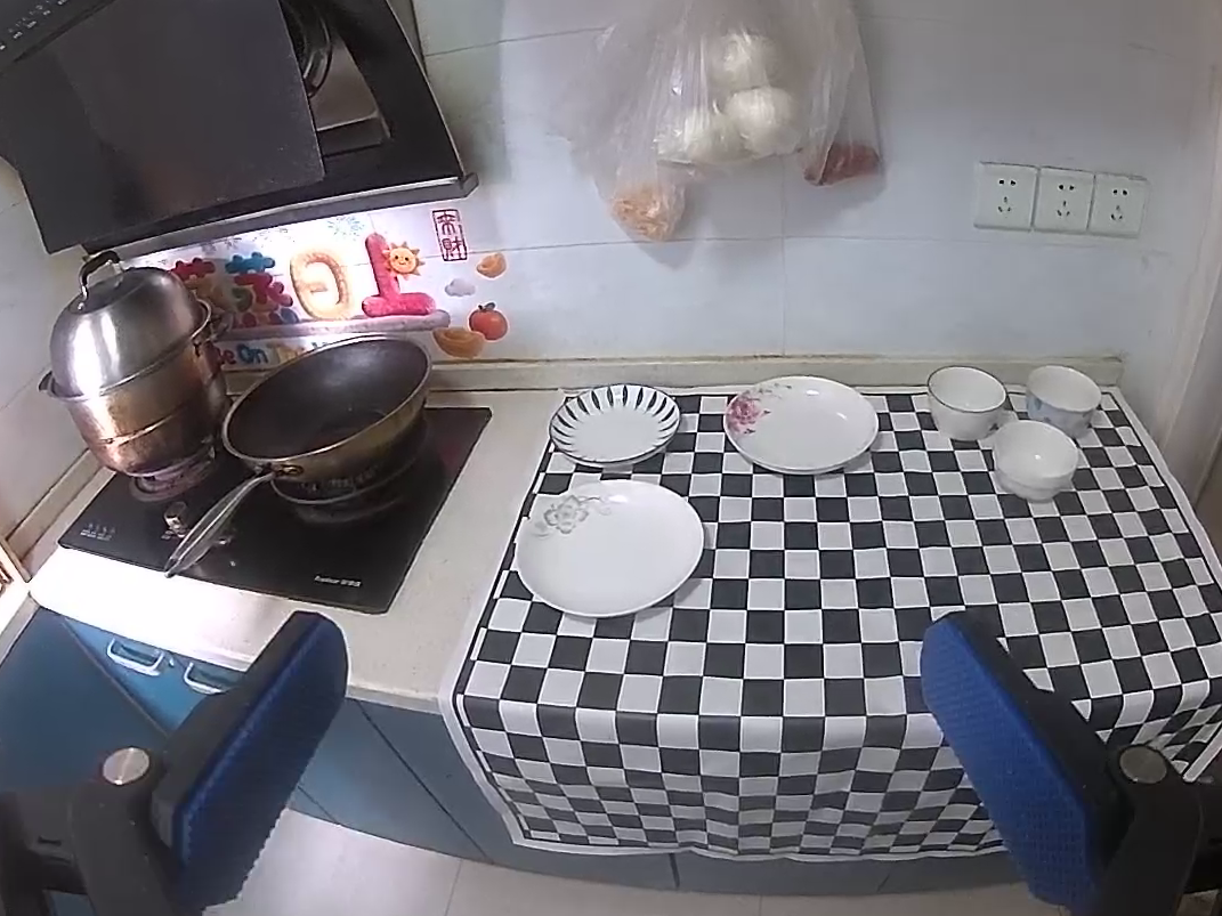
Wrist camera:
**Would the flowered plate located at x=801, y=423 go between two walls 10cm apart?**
No

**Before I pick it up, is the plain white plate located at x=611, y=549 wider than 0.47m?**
No

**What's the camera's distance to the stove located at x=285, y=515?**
91.0cm

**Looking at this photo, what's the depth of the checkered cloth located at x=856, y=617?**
67.0cm

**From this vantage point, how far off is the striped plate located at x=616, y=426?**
99.6cm

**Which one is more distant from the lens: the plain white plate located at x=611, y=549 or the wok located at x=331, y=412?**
The wok

